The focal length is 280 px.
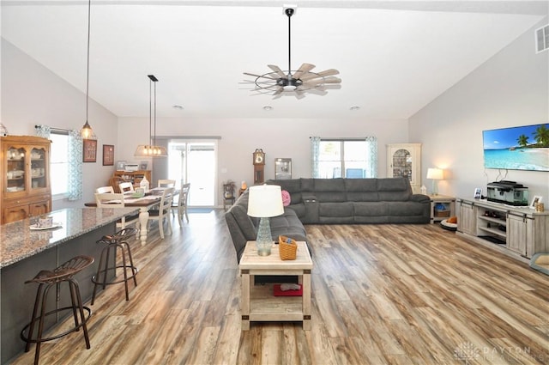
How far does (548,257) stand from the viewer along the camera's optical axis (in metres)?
3.50

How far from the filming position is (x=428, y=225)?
231 inches

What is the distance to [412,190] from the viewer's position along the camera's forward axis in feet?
22.5

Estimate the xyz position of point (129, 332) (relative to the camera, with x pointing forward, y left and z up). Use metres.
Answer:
(2.20, 1.13, -1.17)

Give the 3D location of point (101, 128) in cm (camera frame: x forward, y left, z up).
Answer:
(709, 436, 136)

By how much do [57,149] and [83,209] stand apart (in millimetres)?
3746

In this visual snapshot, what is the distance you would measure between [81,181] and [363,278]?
244 inches

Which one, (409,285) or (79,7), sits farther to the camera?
(79,7)

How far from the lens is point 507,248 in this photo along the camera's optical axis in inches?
157

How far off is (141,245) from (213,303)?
7.90 ft

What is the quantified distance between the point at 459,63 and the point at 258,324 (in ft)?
18.2

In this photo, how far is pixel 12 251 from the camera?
1732 millimetres

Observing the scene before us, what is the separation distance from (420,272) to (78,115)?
282 inches

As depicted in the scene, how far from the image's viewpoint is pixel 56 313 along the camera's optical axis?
2.29 m

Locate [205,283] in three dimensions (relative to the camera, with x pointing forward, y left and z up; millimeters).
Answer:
(3098, 761, -1115)

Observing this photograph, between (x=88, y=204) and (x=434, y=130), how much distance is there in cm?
744

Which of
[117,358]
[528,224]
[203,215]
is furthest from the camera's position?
[203,215]

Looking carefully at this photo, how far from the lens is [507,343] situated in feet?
6.71

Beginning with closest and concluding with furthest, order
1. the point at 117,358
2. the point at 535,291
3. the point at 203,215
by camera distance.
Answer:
the point at 117,358
the point at 535,291
the point at 203,215

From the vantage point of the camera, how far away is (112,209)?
10.5 ft

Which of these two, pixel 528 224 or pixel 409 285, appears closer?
pixel 409 285

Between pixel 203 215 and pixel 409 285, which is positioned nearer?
pixel 409 285

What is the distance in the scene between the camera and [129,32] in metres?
4.18
